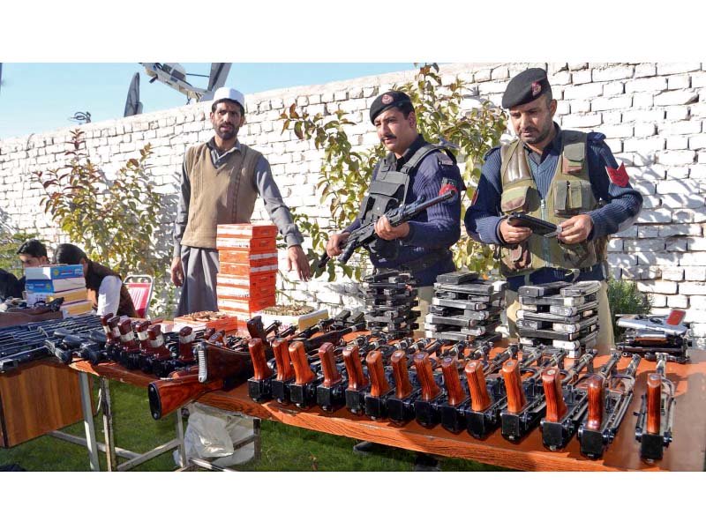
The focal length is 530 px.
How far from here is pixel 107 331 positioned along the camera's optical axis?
266 cm

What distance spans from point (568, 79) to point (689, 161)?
1.24 metres

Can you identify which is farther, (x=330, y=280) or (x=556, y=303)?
(x=330, y=280)

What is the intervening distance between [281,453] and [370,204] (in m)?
2.01

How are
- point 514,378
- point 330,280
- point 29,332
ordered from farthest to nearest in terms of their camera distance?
point 330,280 > point 29,332 > point 514,378

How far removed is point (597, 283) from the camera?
7.35ft

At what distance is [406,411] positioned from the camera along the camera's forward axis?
172 cm

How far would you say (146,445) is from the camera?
411cm

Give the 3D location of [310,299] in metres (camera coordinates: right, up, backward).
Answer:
(-0.53, -0.43, -6.51)

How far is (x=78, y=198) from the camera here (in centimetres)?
800

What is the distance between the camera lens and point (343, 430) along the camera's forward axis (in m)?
1.82

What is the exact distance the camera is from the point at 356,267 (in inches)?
221

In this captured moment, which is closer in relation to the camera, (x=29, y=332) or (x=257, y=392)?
(x=257, y=392)

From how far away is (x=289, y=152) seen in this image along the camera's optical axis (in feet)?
21.3

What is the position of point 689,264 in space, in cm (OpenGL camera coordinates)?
(289, 0, -455)

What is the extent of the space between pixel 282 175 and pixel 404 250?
3.81 metres

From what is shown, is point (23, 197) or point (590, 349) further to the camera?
point (23, 197)

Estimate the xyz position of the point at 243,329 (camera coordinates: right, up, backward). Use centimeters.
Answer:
(-66, -39, -318)

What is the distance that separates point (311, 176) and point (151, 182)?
289 cm

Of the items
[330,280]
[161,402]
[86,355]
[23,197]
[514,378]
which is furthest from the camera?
[23,197]

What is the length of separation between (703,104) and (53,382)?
17.7 feet

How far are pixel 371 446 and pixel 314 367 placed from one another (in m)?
1.63

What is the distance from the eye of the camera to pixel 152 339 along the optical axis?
2.46 meters
